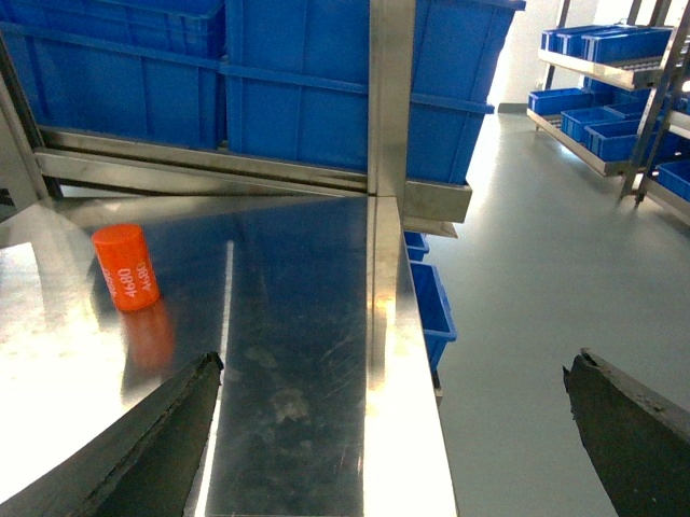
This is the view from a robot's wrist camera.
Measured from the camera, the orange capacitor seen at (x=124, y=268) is 44.2 cm away.
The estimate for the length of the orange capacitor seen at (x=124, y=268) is 9.3 cm.
